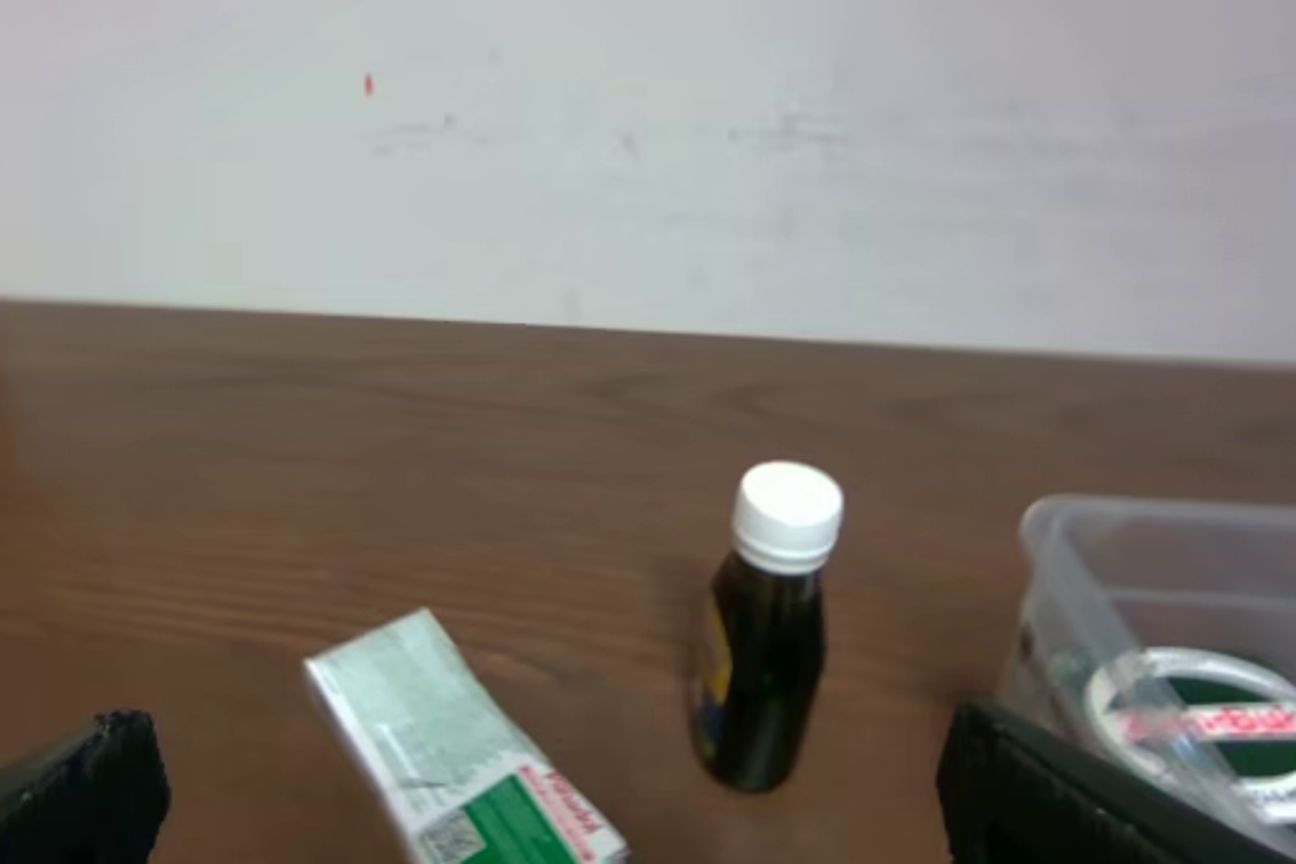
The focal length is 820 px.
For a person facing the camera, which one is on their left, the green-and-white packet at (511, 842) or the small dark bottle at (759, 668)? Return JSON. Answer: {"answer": "the small dark bottle"}
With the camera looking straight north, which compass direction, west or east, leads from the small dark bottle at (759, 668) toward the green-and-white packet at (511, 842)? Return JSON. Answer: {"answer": "west"}
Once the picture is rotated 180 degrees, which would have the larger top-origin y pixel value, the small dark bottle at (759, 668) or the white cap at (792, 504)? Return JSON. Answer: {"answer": "the white cap"}
